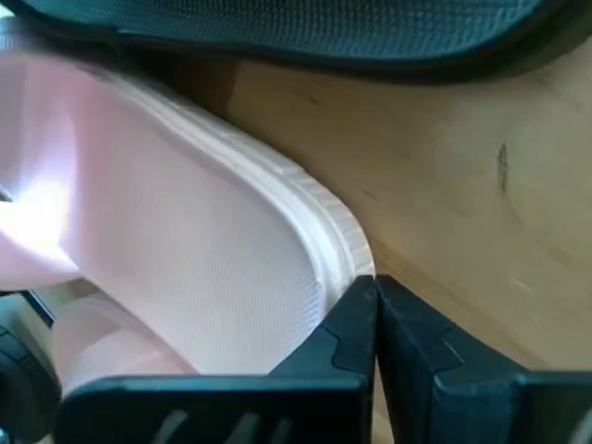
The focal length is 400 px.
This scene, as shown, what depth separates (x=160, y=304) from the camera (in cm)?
16.4

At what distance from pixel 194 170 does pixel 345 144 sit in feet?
0.186

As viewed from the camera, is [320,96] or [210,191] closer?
[320,96]

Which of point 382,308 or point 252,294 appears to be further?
point 252,294

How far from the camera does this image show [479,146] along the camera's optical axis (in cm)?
9.4

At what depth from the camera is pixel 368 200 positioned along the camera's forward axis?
4.60 inches

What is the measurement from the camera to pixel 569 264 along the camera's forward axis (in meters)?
0.086

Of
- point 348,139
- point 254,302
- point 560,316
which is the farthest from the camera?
point 254,302

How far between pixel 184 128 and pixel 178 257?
0.160 ft

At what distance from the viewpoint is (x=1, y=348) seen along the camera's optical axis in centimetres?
30.2

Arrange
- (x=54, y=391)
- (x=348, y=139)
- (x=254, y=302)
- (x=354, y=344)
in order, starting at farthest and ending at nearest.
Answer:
1. (x=54, y=391)
2. (x=254, y=302)
3. (x=348, y=139)
4. (x=354, y=344)

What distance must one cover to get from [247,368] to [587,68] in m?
0.132

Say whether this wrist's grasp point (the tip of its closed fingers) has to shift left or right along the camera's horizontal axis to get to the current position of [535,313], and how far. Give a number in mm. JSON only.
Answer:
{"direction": "right", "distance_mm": 37}

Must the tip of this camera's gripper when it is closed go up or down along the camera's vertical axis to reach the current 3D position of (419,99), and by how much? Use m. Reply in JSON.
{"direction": "up", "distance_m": 0.051}

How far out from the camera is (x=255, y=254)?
0.135 meters

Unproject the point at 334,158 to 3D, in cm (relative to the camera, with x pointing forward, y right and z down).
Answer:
(12.2, 1.2, -1.9)

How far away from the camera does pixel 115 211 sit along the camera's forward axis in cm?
17.0

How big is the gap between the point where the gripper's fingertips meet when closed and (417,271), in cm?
1.4

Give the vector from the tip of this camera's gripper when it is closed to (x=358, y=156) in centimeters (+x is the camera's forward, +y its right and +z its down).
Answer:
(0.9, -0.4, -3.8)

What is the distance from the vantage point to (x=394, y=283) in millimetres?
95

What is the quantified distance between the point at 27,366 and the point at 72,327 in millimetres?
145

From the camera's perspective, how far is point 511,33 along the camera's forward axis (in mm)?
77

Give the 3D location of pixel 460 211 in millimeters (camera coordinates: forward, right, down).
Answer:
(100, 43, -3)

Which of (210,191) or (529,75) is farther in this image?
(210,191)

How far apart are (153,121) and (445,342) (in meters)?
0.124

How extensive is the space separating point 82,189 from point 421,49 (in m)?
0.152

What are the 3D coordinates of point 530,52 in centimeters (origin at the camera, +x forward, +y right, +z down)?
(8.1, 5.1, -3.7)
